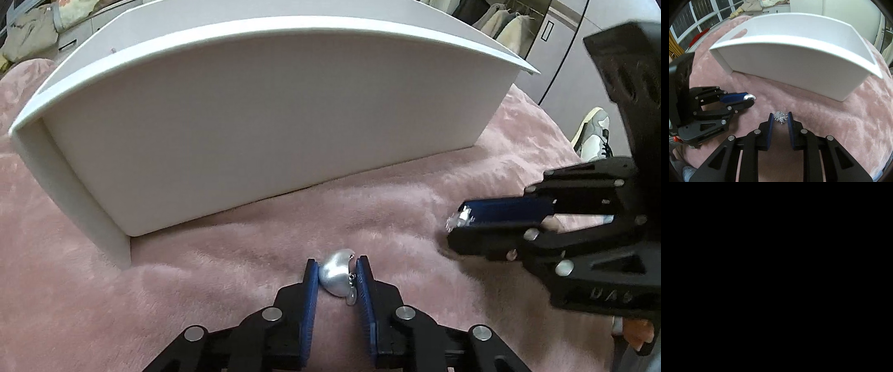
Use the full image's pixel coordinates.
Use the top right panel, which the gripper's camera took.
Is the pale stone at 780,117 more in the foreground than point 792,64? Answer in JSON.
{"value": false}
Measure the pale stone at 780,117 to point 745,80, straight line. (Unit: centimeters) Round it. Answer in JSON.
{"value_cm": 12}
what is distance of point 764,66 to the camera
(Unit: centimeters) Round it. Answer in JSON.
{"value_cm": 13}
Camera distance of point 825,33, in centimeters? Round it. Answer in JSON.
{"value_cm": 16}
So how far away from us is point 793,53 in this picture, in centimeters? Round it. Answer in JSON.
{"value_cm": 8}
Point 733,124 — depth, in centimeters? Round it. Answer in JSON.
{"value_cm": 14}
